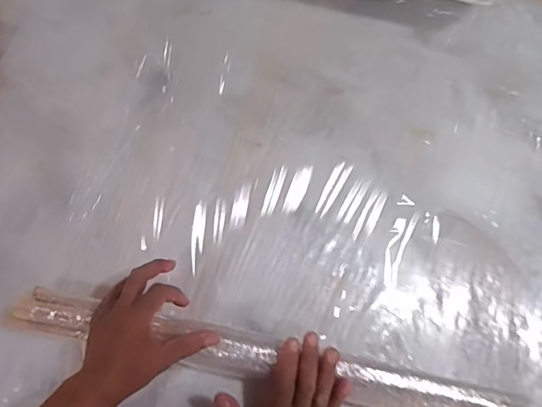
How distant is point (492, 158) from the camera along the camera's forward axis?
71.8cm

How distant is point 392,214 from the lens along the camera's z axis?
65.8 centimetres

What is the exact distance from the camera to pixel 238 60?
2.261ft

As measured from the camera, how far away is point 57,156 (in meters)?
0.626

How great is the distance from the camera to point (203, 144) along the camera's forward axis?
25.77 inches

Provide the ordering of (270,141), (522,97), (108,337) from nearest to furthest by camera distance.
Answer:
(108,337) < (270,141) < (522,97)

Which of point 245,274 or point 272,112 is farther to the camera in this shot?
point 272,112

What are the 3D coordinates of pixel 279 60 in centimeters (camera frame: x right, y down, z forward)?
(1.0, -22.3, 70.5)

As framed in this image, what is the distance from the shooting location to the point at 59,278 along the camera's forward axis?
0.572 metres

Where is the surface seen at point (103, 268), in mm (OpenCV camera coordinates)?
(-226, 87, 589)

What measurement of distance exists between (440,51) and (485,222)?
0.273 metres

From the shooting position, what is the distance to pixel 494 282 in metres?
0.670

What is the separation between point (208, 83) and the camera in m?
0.674

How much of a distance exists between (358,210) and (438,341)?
7.60 inches

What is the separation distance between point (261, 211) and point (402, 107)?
0.273m

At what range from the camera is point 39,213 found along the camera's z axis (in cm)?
59.7

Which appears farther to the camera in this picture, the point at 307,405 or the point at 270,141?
the point at 270,141

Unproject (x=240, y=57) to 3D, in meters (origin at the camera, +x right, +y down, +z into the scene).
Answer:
(-0.050, -0.224, 0.691)

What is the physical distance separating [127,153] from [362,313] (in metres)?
0.390

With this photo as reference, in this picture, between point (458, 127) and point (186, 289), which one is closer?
point (186, 289)

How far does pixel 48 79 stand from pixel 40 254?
277mm

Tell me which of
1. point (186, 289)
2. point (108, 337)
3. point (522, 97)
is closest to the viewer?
point (108, 337)

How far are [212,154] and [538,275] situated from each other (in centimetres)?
47.3
